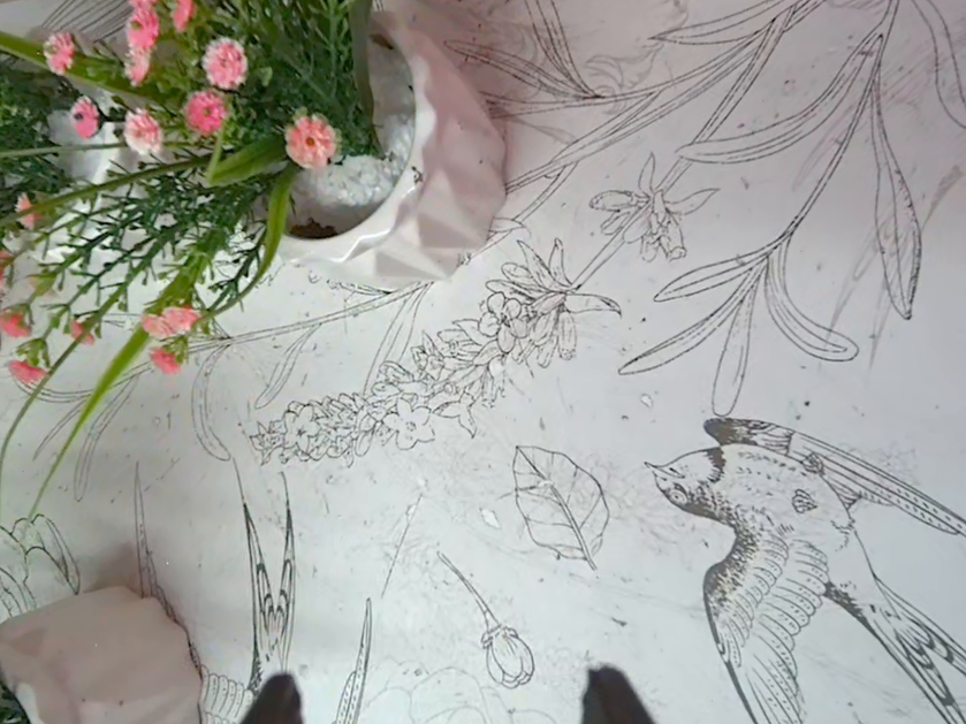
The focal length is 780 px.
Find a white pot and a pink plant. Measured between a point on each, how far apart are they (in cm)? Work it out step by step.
White pot: pixel (417, 237), depth ≈ 27.2 cm
Pink plant: pixel (310, 141), depth ≈ 17.5 cm
Offset across the image ≈ 2.6 cm
Depth offset = 27.2 - 17.5 = 9.7 cm
Total distance = √(offset across the image² + depth offset²) = √(2.6² + 9.7²) = 10.0 cm
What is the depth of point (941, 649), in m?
0.257
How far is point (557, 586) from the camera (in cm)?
30.0
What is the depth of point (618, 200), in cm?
30.6
